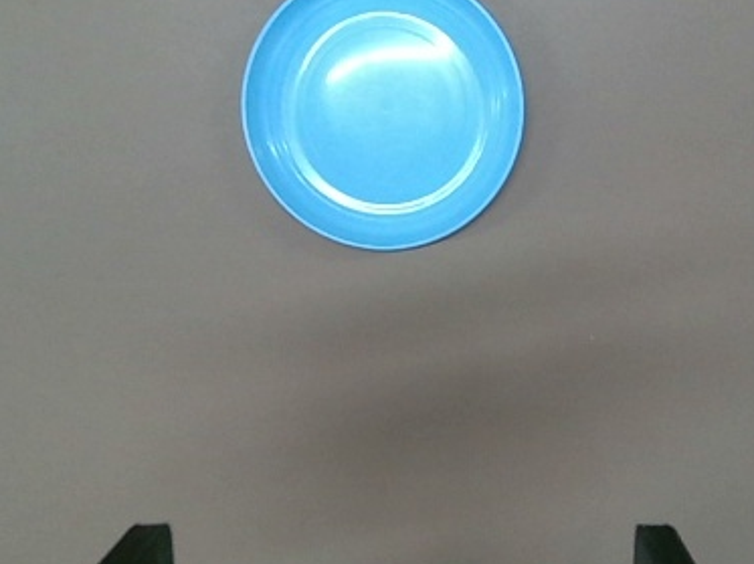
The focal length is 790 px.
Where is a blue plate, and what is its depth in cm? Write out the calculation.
Pixel: (383, 100)
Edge pixels: (243, 107), (522, 107)
Size in the image = 522 − 243 = 279 px
True size ≈ 19.5 cm
Distance from the camera = focal length × true size ÷ size in the image = 790 × 19.5 ÷ 279 = 55.2 cm
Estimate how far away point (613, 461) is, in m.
0.617
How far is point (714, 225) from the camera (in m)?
0.585
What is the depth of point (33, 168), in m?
0.576
